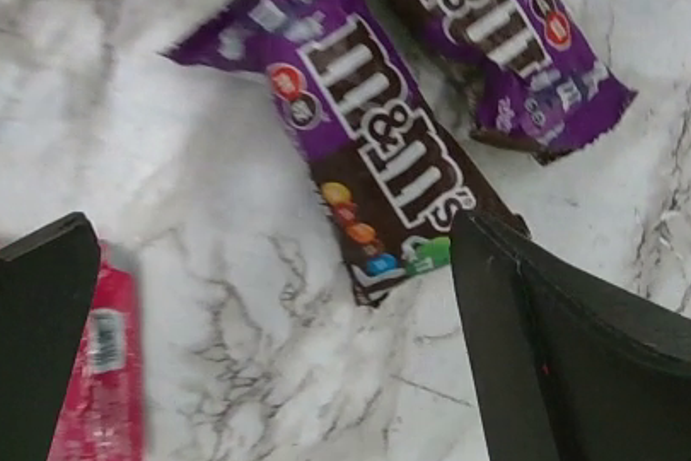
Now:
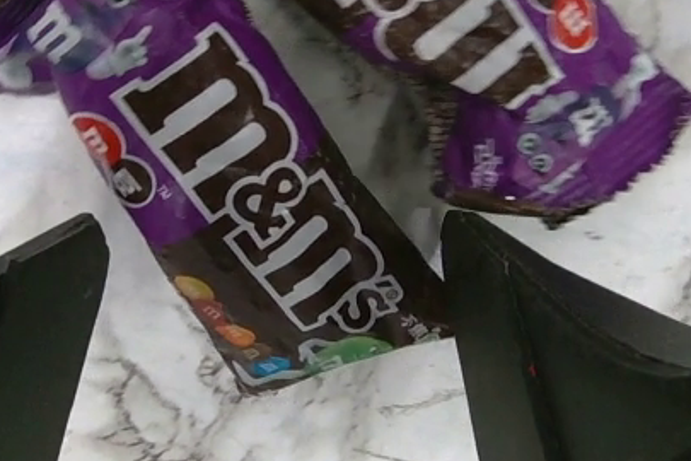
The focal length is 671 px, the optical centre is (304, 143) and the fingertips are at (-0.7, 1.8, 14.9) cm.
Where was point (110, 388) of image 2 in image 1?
[210, 307]
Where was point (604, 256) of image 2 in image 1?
[581, 220]
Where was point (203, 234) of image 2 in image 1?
[346, 149]
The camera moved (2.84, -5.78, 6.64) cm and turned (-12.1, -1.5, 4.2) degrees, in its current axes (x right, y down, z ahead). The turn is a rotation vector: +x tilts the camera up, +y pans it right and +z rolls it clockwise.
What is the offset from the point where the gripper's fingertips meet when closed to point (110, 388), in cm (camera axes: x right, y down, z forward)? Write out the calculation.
In image 1: (210, 307)
Lens distortion: small
Without the rotation = (210, 307) rotated by (12.1, 1.5, -4.2) degrees = (237, 168)
Disparity in y = 168 - 388 = -220 px
Pixels from centre = 168 - 143 = 25 px
Depth = (focal length · move down - pixels from centre · move ahead) / disparity = (671 · (-5.78) - 25 · 6.64) / (-220) = (-3878.38 - 166) / (-220) = -4044.38 / (-220) = 18.4 cm
Right of the camera = (x - centre x) · depth / focal length = (110 - 304) · 18.4 / 671 = -5.3 cm
Down from the camera = (y - centre y) · depth / focal length = (388 - 143) · 18.4 / 671 = 6.7 cm
Offset = (right, down, depth) - fingertips = (-5.3, 6.7, 18.4) - (-0.7, 1.8, 14.9) = (-4.6, 4.9, 3.5) cm
If I closed now, would that point be between the fingertips? no
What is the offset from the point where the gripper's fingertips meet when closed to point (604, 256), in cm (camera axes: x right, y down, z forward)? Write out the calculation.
In image 1: (581, 220)
Lens distortion: small
Without the rotation = (581, 220) rotated by (12.1, 1.5, -4.2) degrees = (602, 56)
Disparity in y = 56 - 256 = -200 px
Pixels from centre = 56 - 143 = -87 px
Depth = (focal length · move down - pixels from centre · move ahead) / disparity = (671 · (-5.78) - (-87) · 6.64) / (-200) = (-3878.38 - (-577.68)) / (-200) = -3300.7 / (-200) = 16.5 cm
Right of the camera = (x - centre x) · depth / focal length = (604 - 304) · 16.5 / 671 = 7.4 cm
Down from the camera = (y - centre y) · depth / focal length = (256 - 143) · 16.5 / 671 = 2.8 cm
Offset = (right, down, depth) - fingertips = (7.4, 2.8, 16.5) - (-0.7, 1.8, 14.9) = (8.1, 1.0, 1.6) cm
If I closed now, would that point be between the fingertips? no
